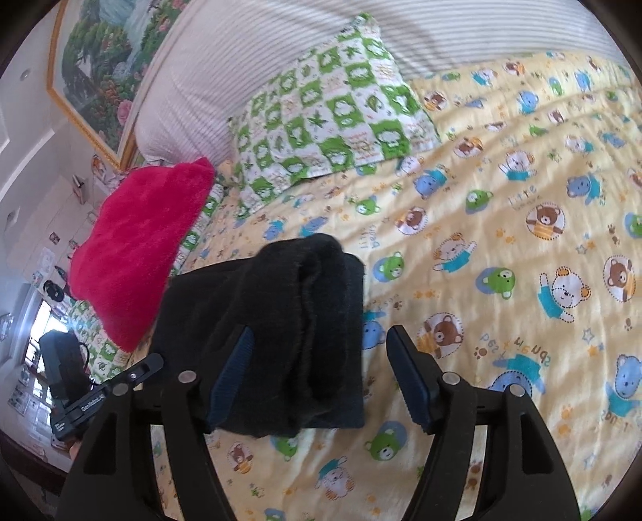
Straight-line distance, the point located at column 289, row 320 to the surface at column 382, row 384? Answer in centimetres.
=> About 7.8 centimetres
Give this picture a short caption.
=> Folded dark cloth on a cartoon-print bed
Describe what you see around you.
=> I'm looking at a bed with a pale yellow sheet covered in cartoon animals, with a folded dark cloth item lying on it between my gripper fingers. A pinkish-red fuzzy pillow and green and white patterned pillows are nearby, in front of a striped whitish surface. A framed painting with greenery and flowers hangs on the wall, and the room beyond looks cluttered.
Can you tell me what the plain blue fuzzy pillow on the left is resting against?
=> The plain fuzzy pillow on the left is pinkish-red, not blue, and it rests against a green and white patterned pillow.
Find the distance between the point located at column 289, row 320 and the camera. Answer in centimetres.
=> About 12.0 centimetres
